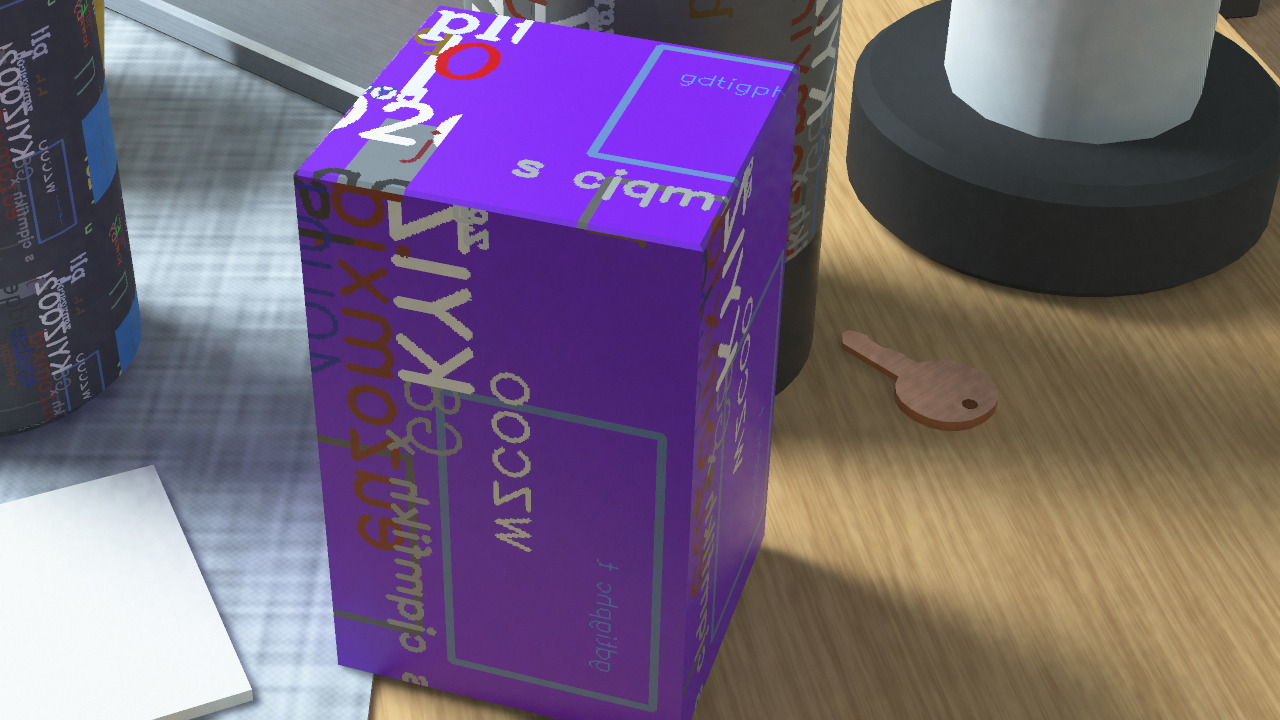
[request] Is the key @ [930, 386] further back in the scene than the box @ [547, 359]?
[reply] yes
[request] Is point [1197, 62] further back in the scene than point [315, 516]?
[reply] yes
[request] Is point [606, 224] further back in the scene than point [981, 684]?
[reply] no
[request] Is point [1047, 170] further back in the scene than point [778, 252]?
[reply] yes
